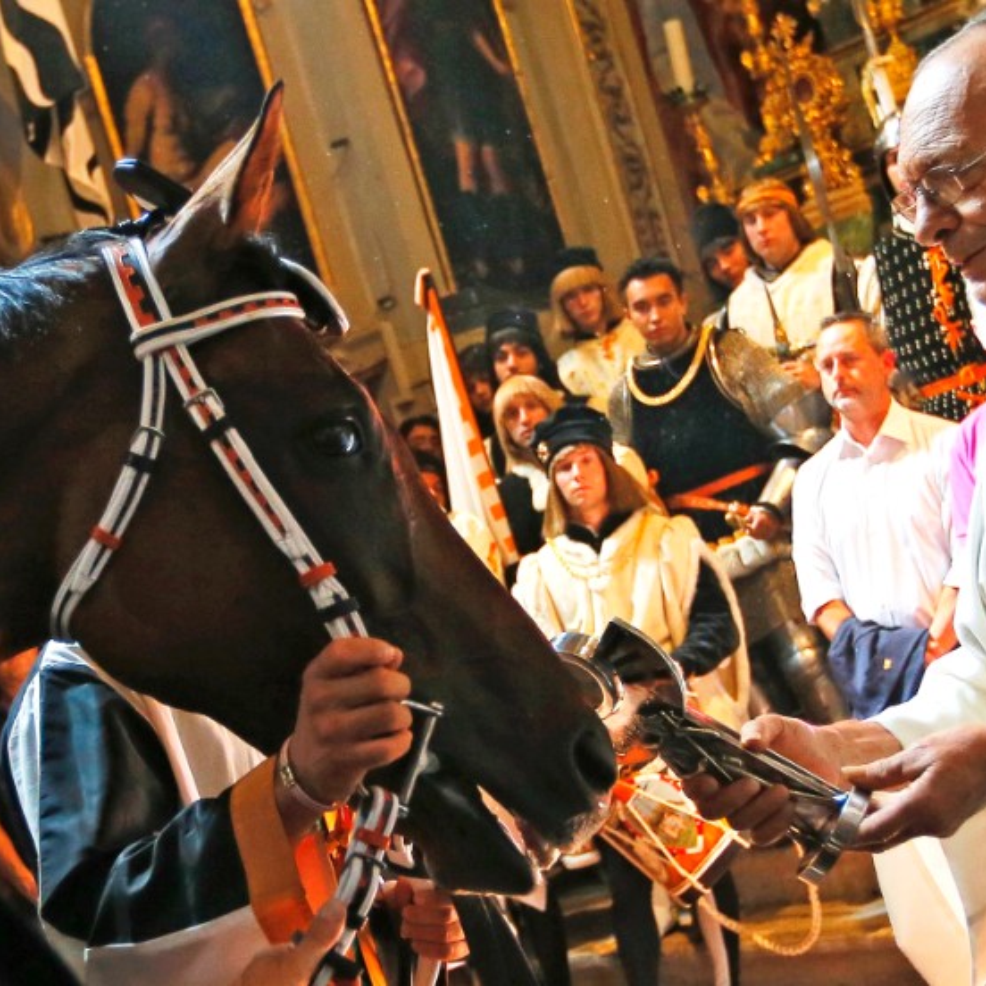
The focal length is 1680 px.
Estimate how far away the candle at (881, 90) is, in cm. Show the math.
Edges: (875, 61), (888, 116)
Real size: about 27.3 cm
Size in the image = sqrt((888 - 875)^2 + (116 - 61)^2) = 57 px
Depth = focal length * real size / size in the image = 1680 * 27.3 / 57 = 804.6 cm
